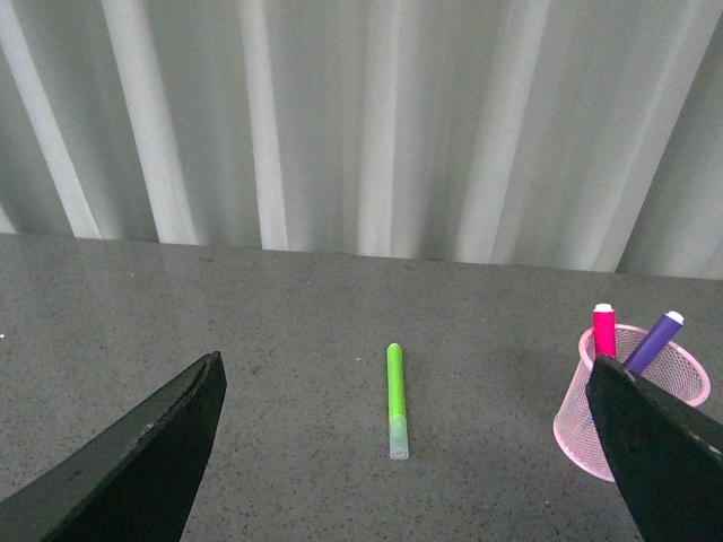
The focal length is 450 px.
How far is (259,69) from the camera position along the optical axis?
52.8cm

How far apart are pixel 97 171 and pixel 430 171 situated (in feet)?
1.545

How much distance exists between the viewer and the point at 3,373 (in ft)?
1.451

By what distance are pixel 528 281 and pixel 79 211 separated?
654 mm

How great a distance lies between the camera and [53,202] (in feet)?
2.264

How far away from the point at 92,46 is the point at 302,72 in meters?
0.272

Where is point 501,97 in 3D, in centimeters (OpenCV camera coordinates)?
(16.7, -21.6, 53.7)

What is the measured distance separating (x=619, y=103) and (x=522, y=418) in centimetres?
40.8

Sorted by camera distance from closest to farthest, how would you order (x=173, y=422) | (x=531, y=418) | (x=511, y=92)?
(x=173, y=422) → (x=531, y=418) → (x=511, y=92)

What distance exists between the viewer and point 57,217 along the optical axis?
708 mm

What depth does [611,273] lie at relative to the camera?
65.9 centimetres

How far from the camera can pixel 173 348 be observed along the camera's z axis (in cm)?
48.2

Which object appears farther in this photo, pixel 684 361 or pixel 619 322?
pixel 619 322

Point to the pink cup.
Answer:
(582, 426)

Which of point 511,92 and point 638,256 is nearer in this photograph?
point 511,92

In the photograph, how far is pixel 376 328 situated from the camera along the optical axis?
0.525m

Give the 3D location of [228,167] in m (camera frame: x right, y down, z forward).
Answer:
(-0.193, -0.160, 0.652)

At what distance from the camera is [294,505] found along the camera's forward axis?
338 millimetres
